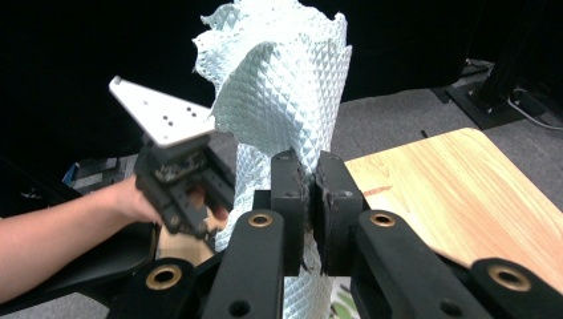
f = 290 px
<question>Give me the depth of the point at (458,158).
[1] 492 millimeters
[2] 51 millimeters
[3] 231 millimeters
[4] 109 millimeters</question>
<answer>[1] 492 millimeters</answer>
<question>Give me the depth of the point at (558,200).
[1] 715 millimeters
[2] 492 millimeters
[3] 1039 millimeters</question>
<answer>[3] 1039 millimeters</answer>
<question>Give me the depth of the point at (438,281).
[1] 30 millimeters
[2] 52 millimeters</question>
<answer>[2] 52 millimeters</answer>
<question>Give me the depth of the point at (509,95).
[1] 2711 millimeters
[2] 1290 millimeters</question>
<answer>[2] 1290 millimeters</answer>
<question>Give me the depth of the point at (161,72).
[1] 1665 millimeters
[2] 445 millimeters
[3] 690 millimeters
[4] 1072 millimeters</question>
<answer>[4] 1072 millimeters</answer>
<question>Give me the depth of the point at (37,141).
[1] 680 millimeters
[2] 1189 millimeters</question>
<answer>[2] 1189 millimeters</answer>
